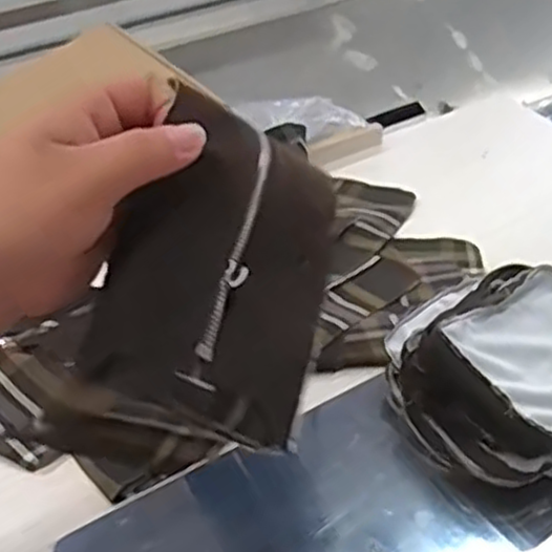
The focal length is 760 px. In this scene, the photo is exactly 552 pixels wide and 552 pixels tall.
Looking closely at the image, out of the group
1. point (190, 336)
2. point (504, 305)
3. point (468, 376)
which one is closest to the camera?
point (190, 336)

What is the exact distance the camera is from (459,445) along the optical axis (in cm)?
48.8

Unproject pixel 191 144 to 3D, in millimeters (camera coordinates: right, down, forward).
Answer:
(-38, -60, 361)

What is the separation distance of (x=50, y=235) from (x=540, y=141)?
0.636m

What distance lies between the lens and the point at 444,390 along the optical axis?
1.619 ft

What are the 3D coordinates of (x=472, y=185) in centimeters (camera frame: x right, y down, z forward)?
(21.6, -9.9, 82.9)

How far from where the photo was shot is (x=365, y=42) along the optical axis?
121.4 centimetres

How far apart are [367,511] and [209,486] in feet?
0.353

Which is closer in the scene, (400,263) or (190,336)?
(190,336)

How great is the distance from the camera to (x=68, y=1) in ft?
3.581

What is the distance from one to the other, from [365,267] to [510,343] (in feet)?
0.707

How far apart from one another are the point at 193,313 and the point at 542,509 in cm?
29.8

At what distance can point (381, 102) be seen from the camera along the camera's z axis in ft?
3.820

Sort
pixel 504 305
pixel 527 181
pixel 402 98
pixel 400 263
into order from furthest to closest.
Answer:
pixel 402 98 → pixel 527 181 → pixel 400 263 → pixel 504 305

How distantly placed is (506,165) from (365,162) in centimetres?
15.4

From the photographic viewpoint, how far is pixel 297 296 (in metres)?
0.375

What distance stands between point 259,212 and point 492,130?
0.544 meters

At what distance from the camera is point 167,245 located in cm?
36.4

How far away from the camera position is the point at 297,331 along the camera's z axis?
37.5 cm

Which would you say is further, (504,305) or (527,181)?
(527,181)

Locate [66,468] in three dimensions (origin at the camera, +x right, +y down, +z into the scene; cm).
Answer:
(-15.2, 14.1, 55.6)

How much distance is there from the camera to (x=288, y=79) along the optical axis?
1.186 m

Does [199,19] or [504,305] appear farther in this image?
[199,19]
